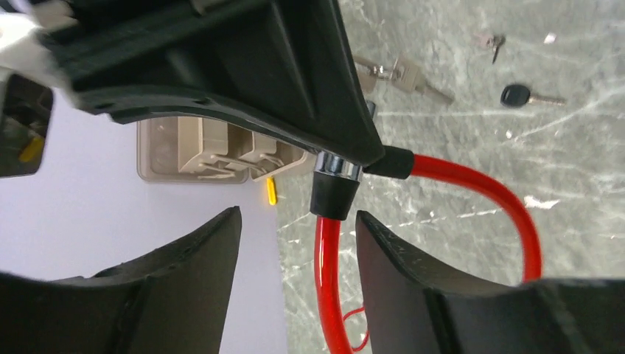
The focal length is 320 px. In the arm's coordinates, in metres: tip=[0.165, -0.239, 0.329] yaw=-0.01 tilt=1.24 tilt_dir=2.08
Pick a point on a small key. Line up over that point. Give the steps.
Small key: at (517, 96)
Spot straight below the gripper: (326, 215)
Offset right in the picture ~ -0.029 m (as if seen from straight overhead; perspective puts the point's pixel right of the landing spot)
Offset up in the picture ~ 0.131 m
Picture right, in the arm's axes = (cos(yaw), sin(yaw)) = (cos(-0.01), sin(-0.01)) = (1.000, -0.010)
Picture up, in the arm's axes = (-sin(yaw), cos(yaw)) = (0.010, 1.000)
Move = offset right * picture right + offset up * picture up = -0.029 * (1.000, -0.010) + 0.131 * (0.010, 1.000) = (-0.028, 0.131) m
Goal = tip + move = (0.165, -0.239) + (-0.028, 0.131) = (0.137, -0.108) m
Length of the move = sqrt((-0.028)**2 + 0.131**2) = 0.134 m
Already lined up (within 0.02 m)? 0.134 >= 0.02, so no
